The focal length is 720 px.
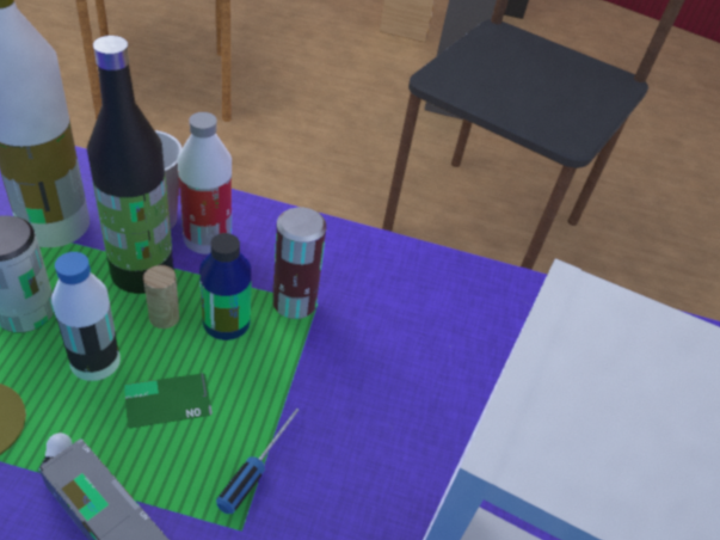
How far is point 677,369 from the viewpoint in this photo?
41.9 cm

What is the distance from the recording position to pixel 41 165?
779 millimetres

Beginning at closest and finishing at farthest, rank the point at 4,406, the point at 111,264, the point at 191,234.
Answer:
the point at 4,406
the point at 111,264
the point at 191,234

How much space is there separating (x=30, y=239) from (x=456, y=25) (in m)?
1.713

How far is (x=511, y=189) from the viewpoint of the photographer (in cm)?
215.6

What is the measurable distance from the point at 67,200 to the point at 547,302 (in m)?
0.612

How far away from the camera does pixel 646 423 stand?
39.1 centimetres

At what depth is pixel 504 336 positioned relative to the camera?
86.4cm

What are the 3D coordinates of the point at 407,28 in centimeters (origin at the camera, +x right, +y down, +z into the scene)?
(17.2, -88.0, 266.0)

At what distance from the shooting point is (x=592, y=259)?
1.990 metres

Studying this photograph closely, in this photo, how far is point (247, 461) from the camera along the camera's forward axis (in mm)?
688

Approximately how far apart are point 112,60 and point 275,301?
1.054 ft

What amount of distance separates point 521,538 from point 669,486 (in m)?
0.341

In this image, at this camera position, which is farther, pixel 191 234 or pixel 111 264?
pixel 191 234

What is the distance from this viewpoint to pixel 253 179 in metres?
2.044

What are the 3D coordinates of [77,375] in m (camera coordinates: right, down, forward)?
(-0.301, 0.112, 0.746)

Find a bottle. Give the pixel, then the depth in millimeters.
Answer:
(204, 184), 812 millimeters

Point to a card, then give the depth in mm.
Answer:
[167, 400], 741 mm
